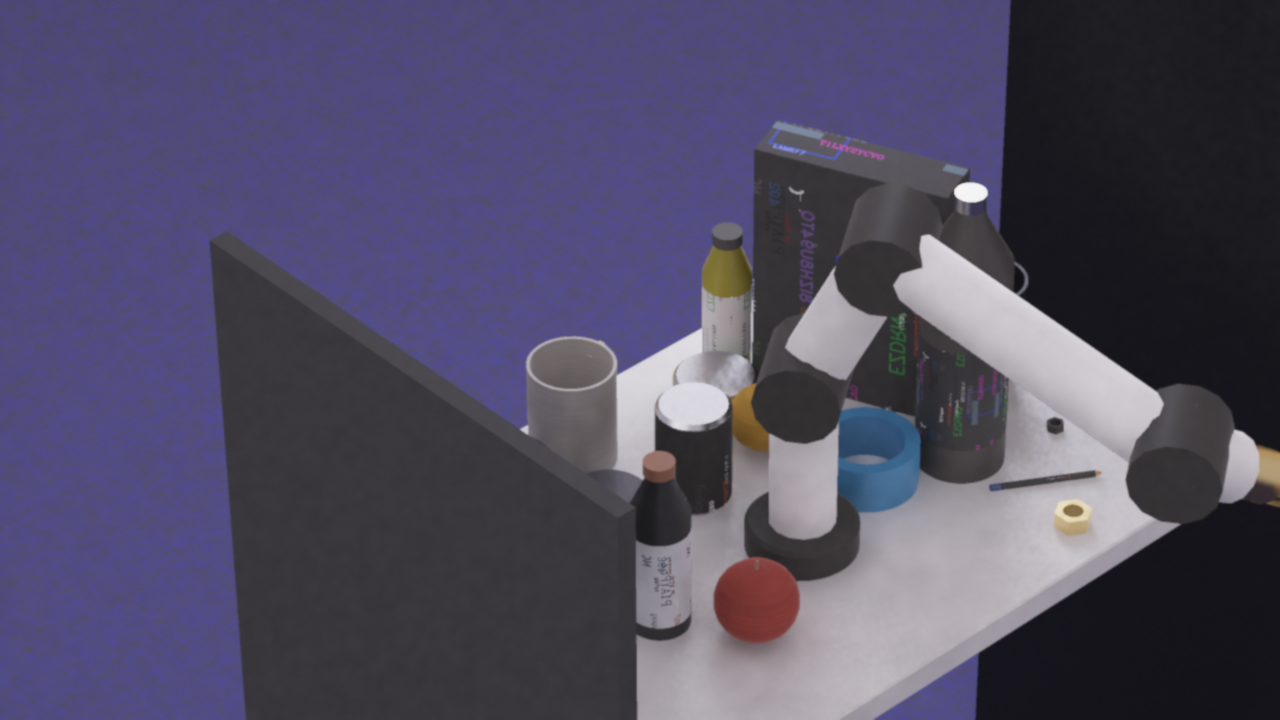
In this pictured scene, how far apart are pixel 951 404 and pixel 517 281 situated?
182.4 cm

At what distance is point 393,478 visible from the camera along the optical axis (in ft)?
13.29

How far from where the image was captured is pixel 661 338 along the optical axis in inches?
238.53

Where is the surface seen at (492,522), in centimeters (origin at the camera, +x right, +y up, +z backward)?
(-12.6, -13.9, -395.4)

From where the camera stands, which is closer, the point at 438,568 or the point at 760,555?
the point at 438,568

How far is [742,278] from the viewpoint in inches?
178.81

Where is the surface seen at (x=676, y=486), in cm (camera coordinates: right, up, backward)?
(3.3, -11.5, -419.9)

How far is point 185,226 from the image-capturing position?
246.84 inches

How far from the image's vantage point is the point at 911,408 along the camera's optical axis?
14.891 feet

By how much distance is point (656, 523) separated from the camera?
13.764 feet

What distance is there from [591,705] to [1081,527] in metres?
0.65

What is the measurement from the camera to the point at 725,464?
4399mm

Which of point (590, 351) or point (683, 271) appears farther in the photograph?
point (683, 271)

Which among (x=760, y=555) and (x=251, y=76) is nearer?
(x=760, y=555)

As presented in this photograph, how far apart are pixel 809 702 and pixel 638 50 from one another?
2.53 metres

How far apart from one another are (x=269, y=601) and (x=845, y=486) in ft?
1.83

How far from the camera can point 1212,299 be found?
15.602ft

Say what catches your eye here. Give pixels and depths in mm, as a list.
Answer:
- bottle (727, 294): 4545 mm
- mug (574, 401): 4403 mm
